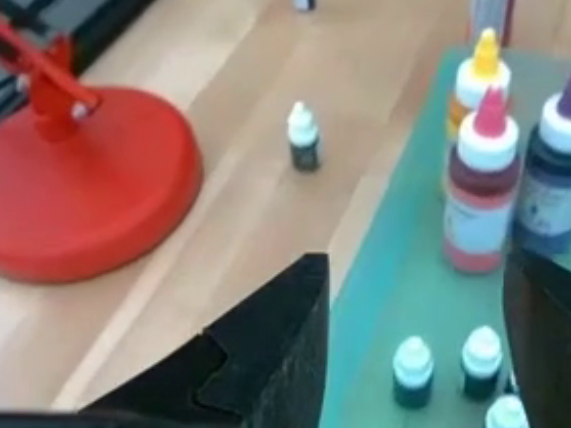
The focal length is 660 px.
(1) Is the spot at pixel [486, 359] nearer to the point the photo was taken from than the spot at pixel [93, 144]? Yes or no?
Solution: yes
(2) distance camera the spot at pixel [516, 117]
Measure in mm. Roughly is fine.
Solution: 413
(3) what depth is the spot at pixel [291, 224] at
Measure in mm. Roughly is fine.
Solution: 406
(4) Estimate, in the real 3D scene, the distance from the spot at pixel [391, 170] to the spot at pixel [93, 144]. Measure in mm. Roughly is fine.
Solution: 190
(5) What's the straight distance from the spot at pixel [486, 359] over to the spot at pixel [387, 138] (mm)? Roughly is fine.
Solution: 192
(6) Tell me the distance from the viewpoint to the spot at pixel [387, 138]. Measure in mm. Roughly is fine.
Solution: 444
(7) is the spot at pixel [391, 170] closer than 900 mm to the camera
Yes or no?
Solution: yes
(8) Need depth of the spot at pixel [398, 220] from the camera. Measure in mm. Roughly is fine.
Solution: 396
